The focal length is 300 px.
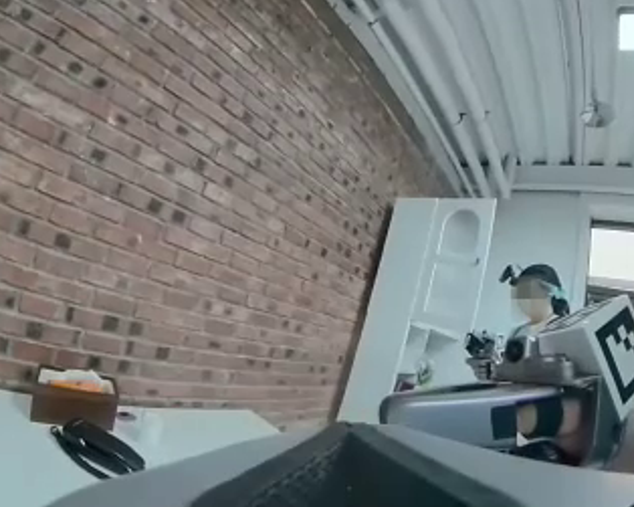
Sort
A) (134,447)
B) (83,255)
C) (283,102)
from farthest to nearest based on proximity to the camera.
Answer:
(283,102) → (83,255) → (134,447)

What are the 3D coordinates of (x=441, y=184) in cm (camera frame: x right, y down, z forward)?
(100.9, -57.5, 235.6)

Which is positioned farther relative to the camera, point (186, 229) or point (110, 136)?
point (186, 229)

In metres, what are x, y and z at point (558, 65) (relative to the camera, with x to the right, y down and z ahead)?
(1.494, -1.227, 1.438)

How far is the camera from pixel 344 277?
1.52m

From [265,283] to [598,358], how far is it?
1.10 meters

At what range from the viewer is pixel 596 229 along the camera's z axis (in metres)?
2.11

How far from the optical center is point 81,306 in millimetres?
717

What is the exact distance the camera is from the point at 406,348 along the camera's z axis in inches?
56.12

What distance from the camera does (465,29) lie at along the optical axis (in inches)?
58.58

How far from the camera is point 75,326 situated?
0.70 metres

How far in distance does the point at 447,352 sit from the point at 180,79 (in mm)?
2159

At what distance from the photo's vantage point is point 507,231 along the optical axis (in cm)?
238.5

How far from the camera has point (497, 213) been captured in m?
2.50

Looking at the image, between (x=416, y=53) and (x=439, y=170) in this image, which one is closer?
(x=416, y=53)

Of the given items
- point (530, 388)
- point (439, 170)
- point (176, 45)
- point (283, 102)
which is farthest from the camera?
point (439, 170)

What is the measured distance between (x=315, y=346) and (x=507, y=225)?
208.8cm

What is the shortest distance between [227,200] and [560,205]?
269.4 cm

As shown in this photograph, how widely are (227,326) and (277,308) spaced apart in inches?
9.24

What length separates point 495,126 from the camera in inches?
84.67

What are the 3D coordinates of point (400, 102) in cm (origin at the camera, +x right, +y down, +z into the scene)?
(52.2, -97.9, 181.1)

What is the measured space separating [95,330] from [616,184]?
11.213 feet

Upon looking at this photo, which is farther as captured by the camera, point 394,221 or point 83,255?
point 394,221
